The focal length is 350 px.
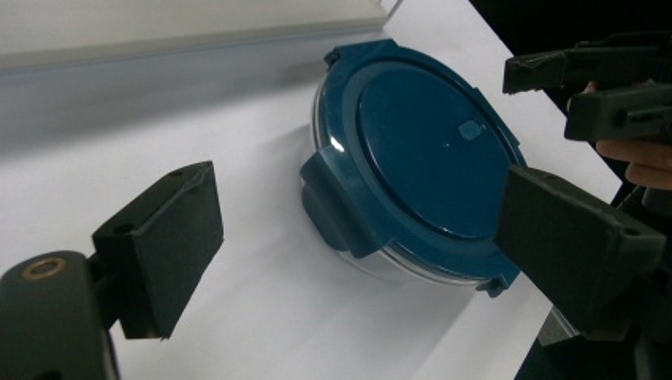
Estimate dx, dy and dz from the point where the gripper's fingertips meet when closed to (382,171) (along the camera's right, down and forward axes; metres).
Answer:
(0.016, -0.004, 0.049)

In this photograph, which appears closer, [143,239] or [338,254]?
[143,239]

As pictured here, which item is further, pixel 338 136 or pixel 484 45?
pixel 484 45

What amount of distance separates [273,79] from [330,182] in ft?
0.435

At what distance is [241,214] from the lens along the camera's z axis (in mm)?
193

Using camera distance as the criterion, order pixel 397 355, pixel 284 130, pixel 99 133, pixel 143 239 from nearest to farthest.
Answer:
pixel 143 239 → pixel 99 133 → pixel 397 355 → pixel 284 130

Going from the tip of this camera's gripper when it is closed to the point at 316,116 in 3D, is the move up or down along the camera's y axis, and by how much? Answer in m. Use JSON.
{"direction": "up", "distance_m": 0.030}

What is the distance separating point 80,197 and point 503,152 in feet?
0.756

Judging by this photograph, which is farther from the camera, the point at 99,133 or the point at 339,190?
the point at 99,133

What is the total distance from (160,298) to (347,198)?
85mm

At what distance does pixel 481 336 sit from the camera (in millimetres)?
231

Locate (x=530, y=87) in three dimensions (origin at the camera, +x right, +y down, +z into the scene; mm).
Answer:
(135, -72, 239)

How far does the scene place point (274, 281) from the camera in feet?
0.607

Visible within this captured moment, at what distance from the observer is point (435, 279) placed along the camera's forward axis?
15.5 cm

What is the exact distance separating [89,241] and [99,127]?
62 mm

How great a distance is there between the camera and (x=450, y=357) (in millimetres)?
213

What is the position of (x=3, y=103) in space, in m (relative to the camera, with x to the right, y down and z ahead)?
(-0.157, -0.041, 0.162)

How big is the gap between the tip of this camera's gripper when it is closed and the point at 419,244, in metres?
0.059

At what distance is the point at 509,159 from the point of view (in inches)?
8.46

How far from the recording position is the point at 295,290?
18.8 cm

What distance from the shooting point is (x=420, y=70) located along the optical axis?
0.702 feet

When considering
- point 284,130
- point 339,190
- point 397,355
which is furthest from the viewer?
point 284,130

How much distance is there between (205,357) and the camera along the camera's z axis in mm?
155

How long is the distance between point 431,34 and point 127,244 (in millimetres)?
403

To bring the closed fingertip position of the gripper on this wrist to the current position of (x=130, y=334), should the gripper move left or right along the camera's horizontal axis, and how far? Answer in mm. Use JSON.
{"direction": "left", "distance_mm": 48}

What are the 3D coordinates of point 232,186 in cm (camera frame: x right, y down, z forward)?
(-6.0, -0.2, 19.8)

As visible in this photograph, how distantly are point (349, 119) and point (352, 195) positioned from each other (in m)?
0.041
